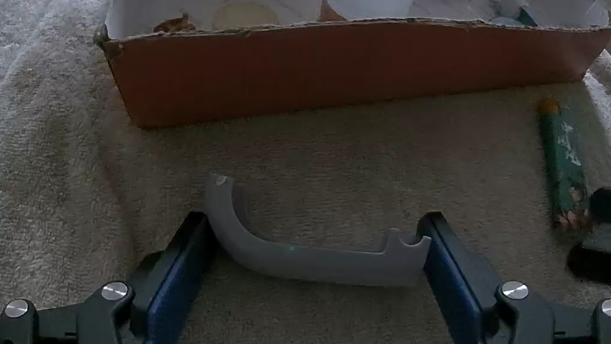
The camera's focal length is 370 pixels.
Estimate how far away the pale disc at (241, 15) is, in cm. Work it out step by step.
Real size ≈ 3.0 cm
Opposite edges: (213, 16), (276, 14)
Apparent size = √((276 − 213)² + (16 − 14)²) = 63 px
Depth = focal length × real size ÷ apparent size = 370 × 3.0 ÷ 63 = 17.6 cm
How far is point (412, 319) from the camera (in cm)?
11.0
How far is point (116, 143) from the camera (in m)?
0.130
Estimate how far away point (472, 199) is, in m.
0.142
